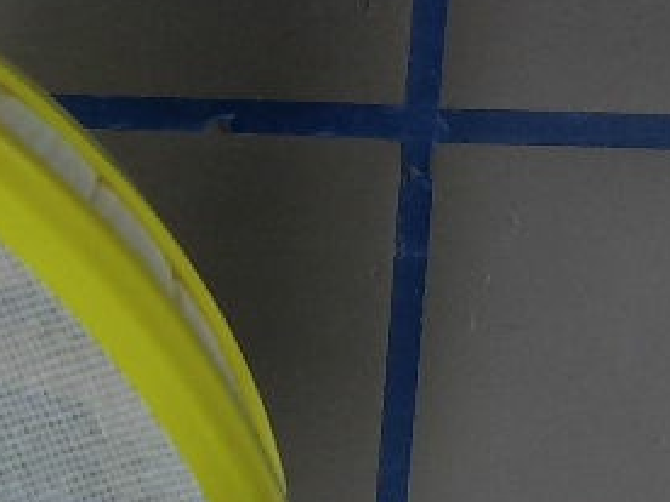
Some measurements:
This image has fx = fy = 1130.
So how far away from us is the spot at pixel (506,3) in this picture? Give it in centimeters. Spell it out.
thirty-three centimetres
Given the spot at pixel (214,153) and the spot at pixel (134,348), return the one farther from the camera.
the spot at pixel (214,153)
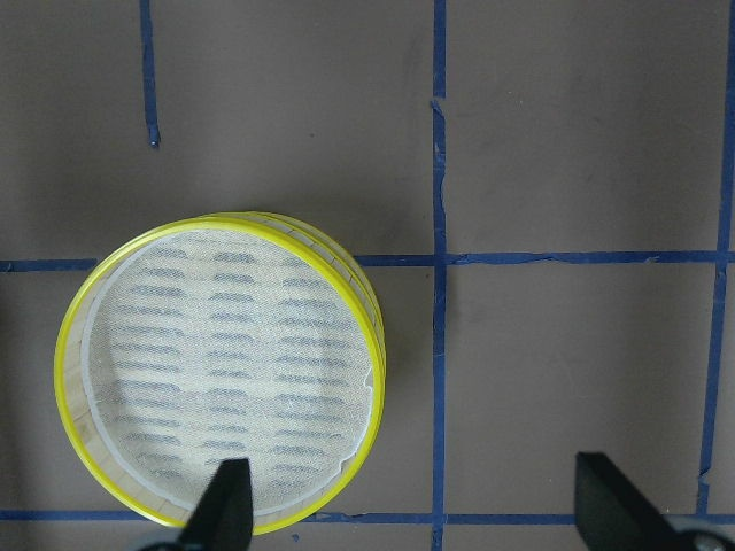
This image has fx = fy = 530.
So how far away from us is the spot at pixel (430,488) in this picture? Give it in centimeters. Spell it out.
forty-eight centimetres
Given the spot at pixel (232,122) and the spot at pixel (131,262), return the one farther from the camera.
the spot at pixel (232,122)
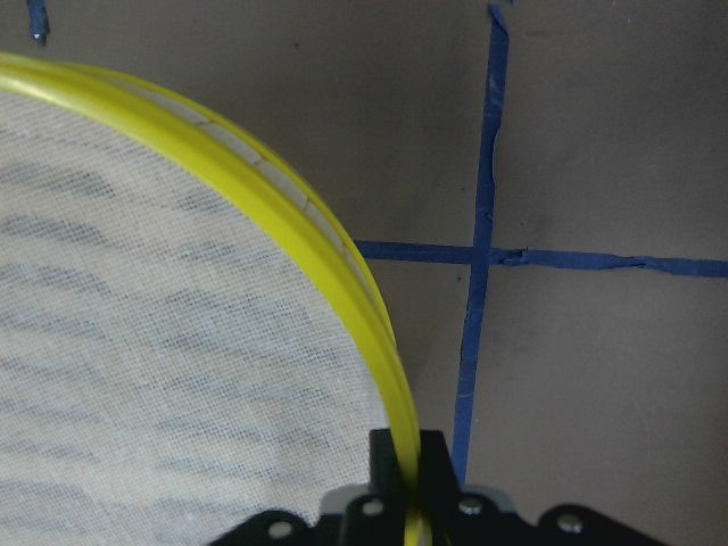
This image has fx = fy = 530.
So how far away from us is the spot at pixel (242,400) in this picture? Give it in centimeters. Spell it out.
seventeen centimetres
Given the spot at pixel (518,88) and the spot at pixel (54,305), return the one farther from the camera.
the spot at pixel (518,88)
